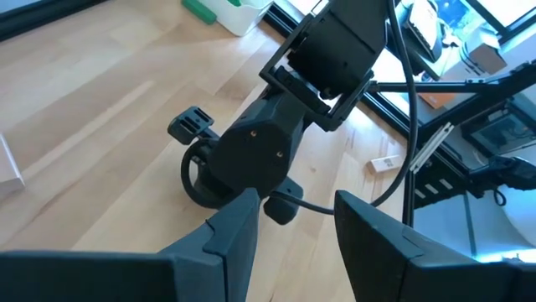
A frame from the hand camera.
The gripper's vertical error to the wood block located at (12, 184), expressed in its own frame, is 6.6 centimeters down.
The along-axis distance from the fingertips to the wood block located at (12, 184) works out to 14.8 centimeters.
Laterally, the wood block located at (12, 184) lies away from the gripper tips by 27.3 centimeters left.
